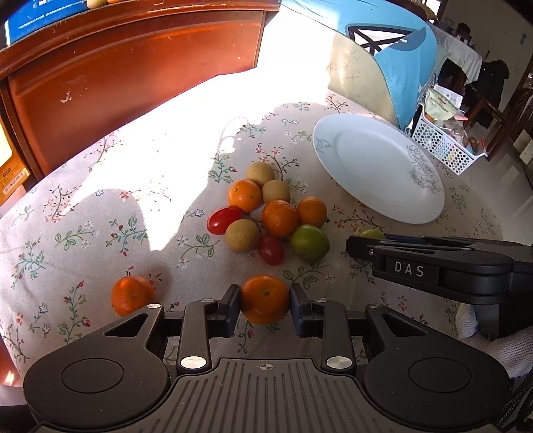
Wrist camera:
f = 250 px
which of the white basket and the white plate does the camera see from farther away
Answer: the white basket
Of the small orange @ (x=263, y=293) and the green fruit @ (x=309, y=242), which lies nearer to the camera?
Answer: the small orange
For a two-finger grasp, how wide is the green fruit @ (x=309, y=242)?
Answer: 3.0 cm
